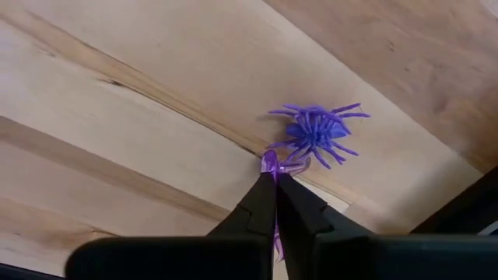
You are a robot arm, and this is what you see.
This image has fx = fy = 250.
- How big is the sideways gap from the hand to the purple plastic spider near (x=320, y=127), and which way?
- 1.7 cm to the right to line up with the purple plastic spider near (x=320, y=127).
